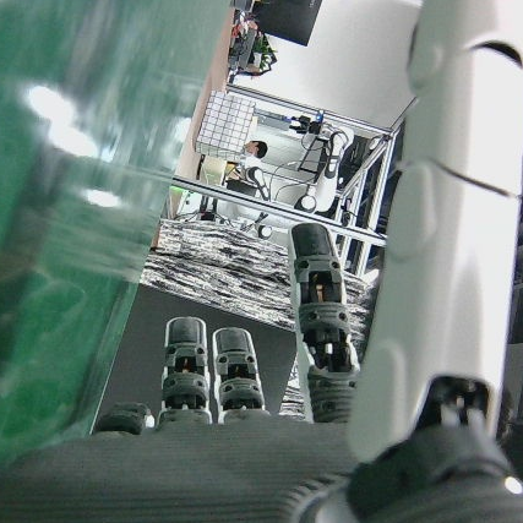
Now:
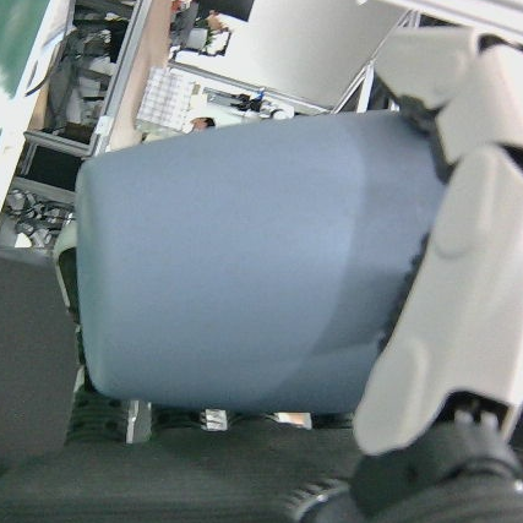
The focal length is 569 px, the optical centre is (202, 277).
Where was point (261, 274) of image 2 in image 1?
out of view
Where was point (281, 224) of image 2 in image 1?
out of view
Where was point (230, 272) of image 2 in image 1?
out of view
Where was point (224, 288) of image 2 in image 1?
out of view
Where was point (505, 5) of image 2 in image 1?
out of view
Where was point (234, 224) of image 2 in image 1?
out of view
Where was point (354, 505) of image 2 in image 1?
on the gripper
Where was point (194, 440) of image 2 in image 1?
on the gripper
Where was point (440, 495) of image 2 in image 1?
on the gripper
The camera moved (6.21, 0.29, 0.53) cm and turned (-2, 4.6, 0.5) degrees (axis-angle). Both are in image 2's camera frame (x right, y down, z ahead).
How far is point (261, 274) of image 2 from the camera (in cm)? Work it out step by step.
Match in image 1: out of view, so can't triangulate
Depth: about 9.6 cm
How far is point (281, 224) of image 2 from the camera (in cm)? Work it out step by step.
Match in image 1: out of view, so can't triangulate
Depth: about 9.6 cm
